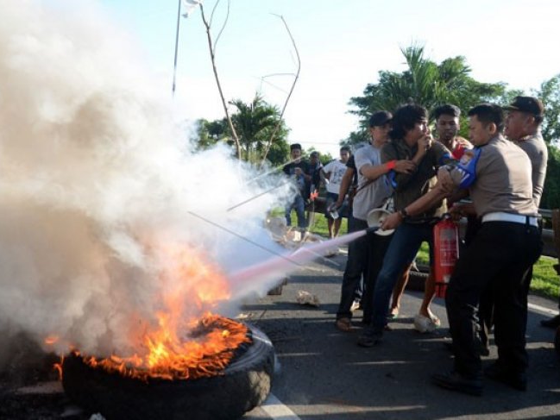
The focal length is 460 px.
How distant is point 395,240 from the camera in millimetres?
4284

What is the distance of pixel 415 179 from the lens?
426 centimetres

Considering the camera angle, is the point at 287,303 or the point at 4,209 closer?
the point at 4,209

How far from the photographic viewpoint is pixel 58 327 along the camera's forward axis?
115 inches

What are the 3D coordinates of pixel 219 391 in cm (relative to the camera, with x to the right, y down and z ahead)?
(-36, 107, 272)

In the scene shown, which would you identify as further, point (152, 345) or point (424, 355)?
point (424, 355)

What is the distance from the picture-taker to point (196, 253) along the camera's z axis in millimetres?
3334

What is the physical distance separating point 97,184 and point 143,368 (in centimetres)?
116

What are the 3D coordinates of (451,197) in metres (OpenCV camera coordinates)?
(1.45, -0.10, 3.92)

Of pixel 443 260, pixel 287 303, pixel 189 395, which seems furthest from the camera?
pixel 287 303

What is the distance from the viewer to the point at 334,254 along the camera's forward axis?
8.52 meters

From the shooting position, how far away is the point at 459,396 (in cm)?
342

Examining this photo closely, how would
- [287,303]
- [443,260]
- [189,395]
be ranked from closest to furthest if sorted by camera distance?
1. [189,395]
2. [443,260]
3. [287,303]

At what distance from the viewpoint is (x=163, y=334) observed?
301 cm

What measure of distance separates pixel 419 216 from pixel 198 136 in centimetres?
211

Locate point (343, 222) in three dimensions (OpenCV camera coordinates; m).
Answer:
(2.01, 0.41, 14.59)

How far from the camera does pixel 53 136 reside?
2919mm

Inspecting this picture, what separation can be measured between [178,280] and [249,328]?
864 mm

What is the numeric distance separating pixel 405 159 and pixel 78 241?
2.88 metres

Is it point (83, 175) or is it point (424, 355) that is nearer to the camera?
point (83, 175)

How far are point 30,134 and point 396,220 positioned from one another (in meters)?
2.90

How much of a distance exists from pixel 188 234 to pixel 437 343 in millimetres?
2768

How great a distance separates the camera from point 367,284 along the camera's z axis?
16.3 feet
